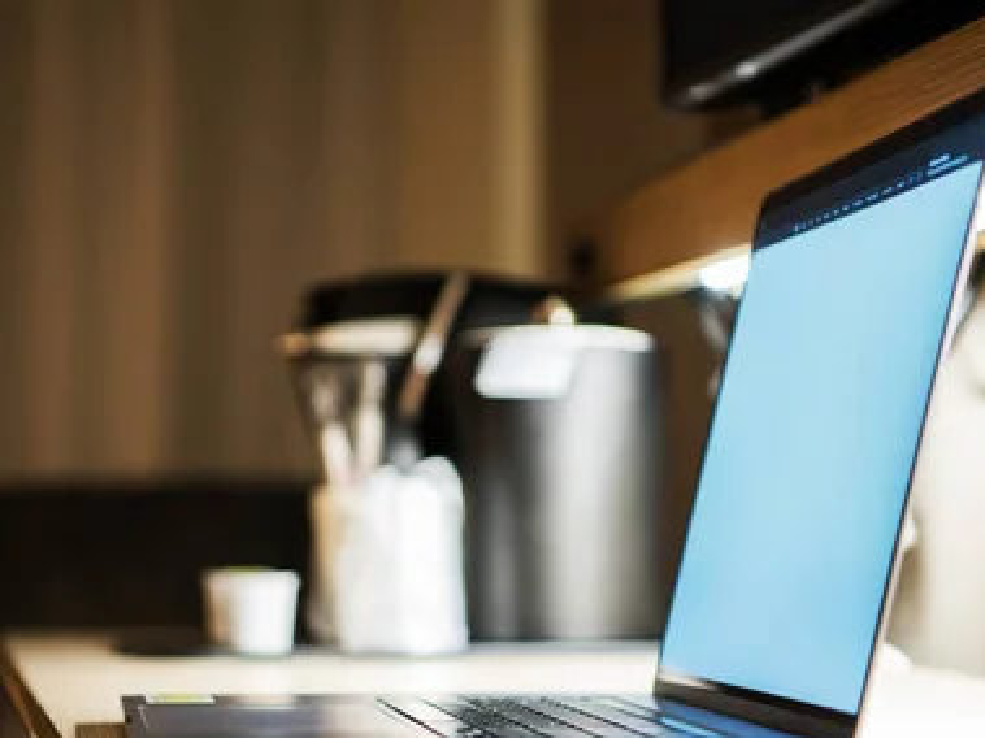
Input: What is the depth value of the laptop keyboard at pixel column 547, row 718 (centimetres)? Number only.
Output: 94
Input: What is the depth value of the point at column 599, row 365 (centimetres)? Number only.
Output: 141
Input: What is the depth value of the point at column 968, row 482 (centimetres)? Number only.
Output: 126
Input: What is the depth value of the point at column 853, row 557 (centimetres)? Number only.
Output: 91
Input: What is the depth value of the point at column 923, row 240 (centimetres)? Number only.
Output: 92
